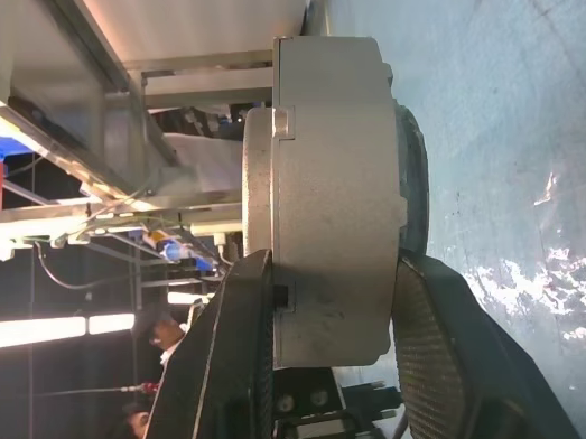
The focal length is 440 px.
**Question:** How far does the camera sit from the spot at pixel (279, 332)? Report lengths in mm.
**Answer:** About 96 mm.

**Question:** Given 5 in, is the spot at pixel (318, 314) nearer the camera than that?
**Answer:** Yes.

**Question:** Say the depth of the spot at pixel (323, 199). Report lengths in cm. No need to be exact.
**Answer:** About 9 cm.

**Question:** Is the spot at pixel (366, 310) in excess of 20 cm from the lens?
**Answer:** No.

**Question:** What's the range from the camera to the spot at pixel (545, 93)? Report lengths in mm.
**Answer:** About 186 mm.

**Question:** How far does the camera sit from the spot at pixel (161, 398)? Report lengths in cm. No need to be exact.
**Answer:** About 6 cm.

